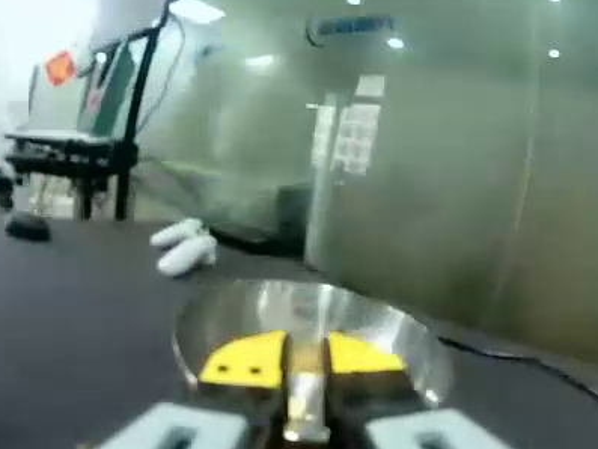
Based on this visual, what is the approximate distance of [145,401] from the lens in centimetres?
21.1

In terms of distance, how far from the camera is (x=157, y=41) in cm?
71.2

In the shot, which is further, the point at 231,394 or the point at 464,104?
the point at 464,104

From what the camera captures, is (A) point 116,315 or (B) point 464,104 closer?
(A) point 116,315

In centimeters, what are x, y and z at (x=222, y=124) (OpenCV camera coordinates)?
(-23.1, -29.5, 89.1)

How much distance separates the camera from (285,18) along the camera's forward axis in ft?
2.323

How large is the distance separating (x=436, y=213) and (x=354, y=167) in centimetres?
18.8

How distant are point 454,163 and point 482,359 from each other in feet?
1.026

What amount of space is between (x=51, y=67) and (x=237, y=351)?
158.87 inches

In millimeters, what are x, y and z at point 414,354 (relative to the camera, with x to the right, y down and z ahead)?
(95, 111, 236)

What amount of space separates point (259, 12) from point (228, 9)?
0.645 feet

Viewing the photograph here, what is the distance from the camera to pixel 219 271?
521 millimetres

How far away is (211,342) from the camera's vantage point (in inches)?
9.05

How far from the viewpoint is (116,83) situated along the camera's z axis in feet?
2.111

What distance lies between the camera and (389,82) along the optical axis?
0.540 m

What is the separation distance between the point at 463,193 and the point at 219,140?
2.296ft

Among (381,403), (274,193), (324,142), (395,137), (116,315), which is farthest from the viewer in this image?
(274,193)

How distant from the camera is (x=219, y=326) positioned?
0.247 meters

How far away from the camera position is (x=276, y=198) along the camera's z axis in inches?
29.82

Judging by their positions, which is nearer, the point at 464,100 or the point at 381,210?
the point at 464,100

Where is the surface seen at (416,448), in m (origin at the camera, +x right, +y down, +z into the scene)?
(0.024, 0.048, 0.051)

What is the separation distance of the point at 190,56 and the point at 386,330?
3.804 ft

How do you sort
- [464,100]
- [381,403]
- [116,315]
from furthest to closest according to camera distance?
1. [464,100]
2. [116,315]
3. [381,403]
